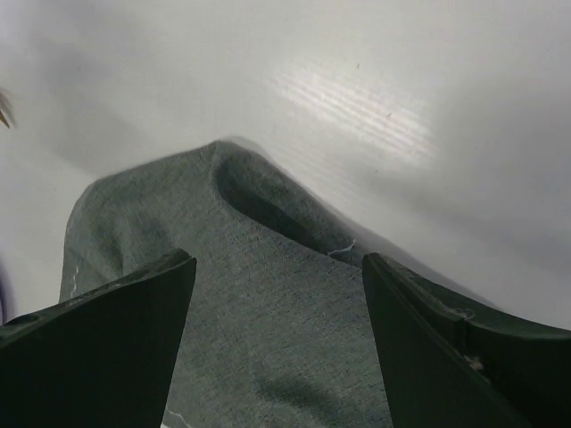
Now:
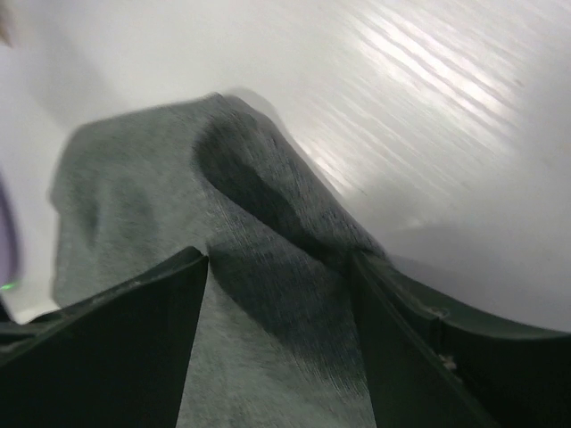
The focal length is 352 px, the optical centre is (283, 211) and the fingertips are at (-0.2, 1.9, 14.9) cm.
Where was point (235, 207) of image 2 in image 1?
[245, 218]
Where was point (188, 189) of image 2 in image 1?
[199, 211]
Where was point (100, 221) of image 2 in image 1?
[122, 249]
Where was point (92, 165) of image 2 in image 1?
[112, 208]
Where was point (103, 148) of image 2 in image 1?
[122, 192]
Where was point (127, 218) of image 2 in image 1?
[146, 242]
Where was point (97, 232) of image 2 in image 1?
[122, 257]
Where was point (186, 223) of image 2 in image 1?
[197, 236]
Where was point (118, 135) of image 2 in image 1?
[136, 180]
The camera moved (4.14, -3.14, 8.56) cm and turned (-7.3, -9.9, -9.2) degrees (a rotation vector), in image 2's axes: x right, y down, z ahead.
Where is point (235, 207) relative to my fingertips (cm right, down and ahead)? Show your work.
Same point in image 1: (245, 218)
Lens distortion: small
Without the rotation = (245, 218) rotated by (7.3, 9.9, 9.2) degrees = (309, 172)
Shift in x = 309 − 235 = 74 px
Pixels from centre = 309 − 283 = 26 px
Depth = (focal length × move right − pixels from centre × move ahead) ÷ shift = (352 × 4.14 − 26 × 8.56) ÷ 74 = (1457.28 − 222.56) ÷ 74 = 1234.72 ÷ 74 = 16.7 cm
Right of the camera = (x − centre x) × depth ÷ focal length = (235 − 283) × 16.7 ÷ 352 = -2.3 cm
Down from the camera = (y − centre y) × depth ÷ focal length = (207 − 211) × 16.7 ÷ 352 = -0.2 cm
From the fingertips = (right, down, depth) − fingertips = (-2.3, -0.2, 16.7) − (-0.2, 1.9, 14.9) = (-2.1, -2.1, 1.8) cm
If I closed now, would that point be between the fingertips? no
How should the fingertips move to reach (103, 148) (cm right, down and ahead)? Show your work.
Same point in image 1: (122, 192)
Lens distortion: small
Without the rotation = (122, 192) rotated by (7.3, 9.9, 9.2) degrees = (197, 129)
Shift in x = 197 − 103 = 94 px
Pixels from centre = 197 − 283 = -86 px
Depth = (focal length × move right − pixels from centre × move ahead) ÷ shift = (352 × 4.14 − (-86) × 8.56) ÷ 94 = (1457.28 − (-736.16)) ÷ 94 = 2193.44 ÷ 94 = 23.3 cm
Right of the camera = (x − centre x) × depth ÷ focal length = (103 − 283) × 23.3 ÷ 352 = -11.9 cm
Down from the camera = (y − centre y) × depth ÷ focal length = (148 − 211) × 23.3 ÷ 352 = -4.2 cm
From the fingertips = (right, down, depth) − fingertips = (-11.9, -4.2, 23.3) − (-0.2, 1.9, 14.9) = (-11.7, -6.1, 8.4) cm
If I closed now, would that point be between the fingertips? no
